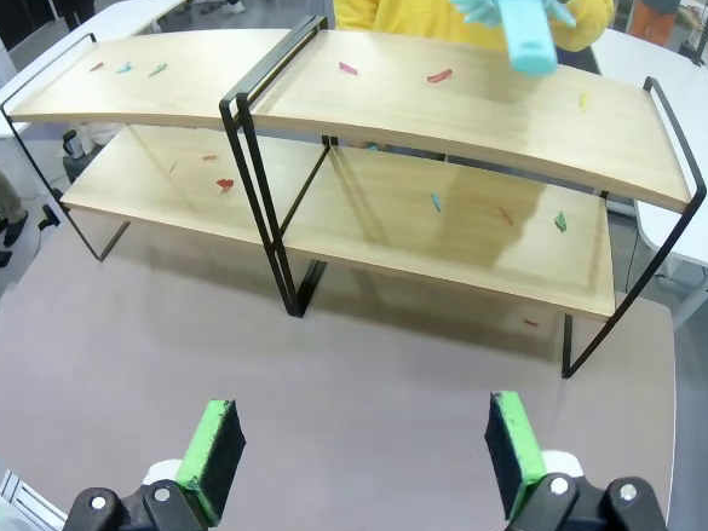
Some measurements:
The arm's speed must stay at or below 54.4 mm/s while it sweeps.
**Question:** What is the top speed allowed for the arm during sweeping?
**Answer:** The arm may move at up to 54.4 mm/s.

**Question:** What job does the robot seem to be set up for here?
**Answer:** Cleaning scraps off shelves

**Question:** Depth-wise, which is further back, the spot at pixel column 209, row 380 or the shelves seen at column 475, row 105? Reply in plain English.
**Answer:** The spot at pixel column 209, row 380 sits farther back.

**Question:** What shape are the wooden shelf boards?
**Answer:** Flat and rectangular

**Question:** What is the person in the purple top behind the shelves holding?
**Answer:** The person's top is yellow, not purple, and a light blue item with teal parts is in front of them.

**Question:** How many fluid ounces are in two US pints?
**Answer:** Two US pints equal 32 US fluid ounces.

